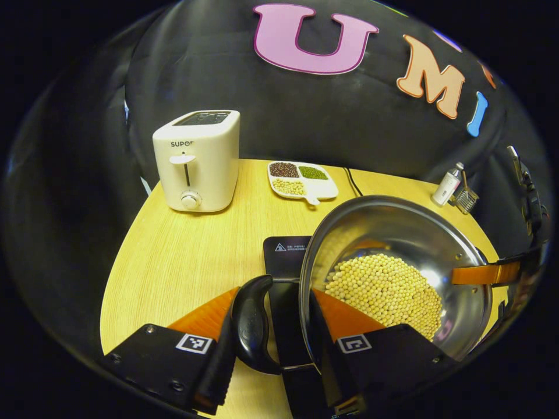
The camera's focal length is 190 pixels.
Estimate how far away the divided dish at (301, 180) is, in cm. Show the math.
Physical size ≈ 17.1 cm
Opposite edges: (268, 172), (338, 191)
Size in the image = √((338 − 268)² + (191 − 172)²) = 73 px
Distance = focal length × physical size ÷ size in the image = 190 × 17.1 ÷ 73 = 44.5 cm
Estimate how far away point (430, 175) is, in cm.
56.4
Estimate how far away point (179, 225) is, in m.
0.281
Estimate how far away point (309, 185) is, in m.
0.405
